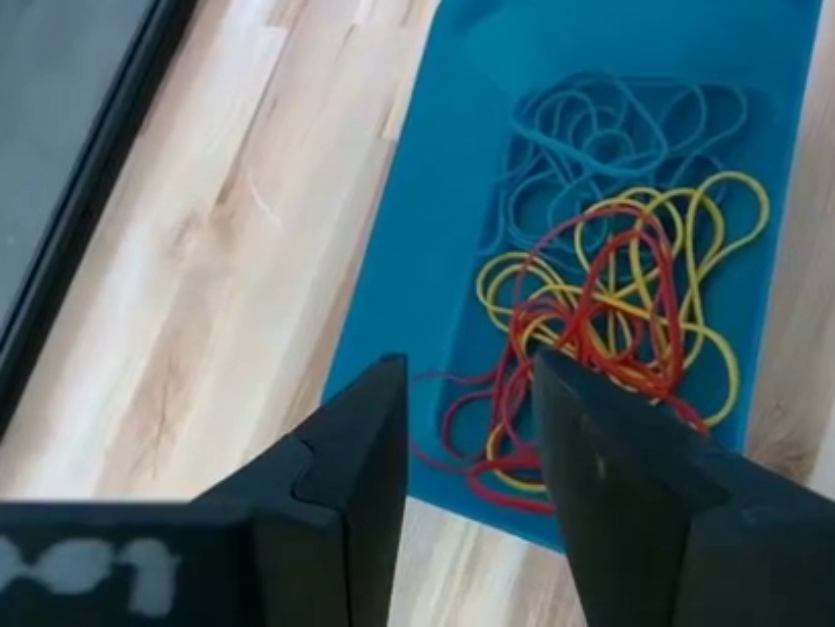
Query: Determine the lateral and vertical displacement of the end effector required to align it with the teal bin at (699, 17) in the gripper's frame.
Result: right: 88 mm; up: 59 mm
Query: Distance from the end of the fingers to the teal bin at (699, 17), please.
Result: 183 mm
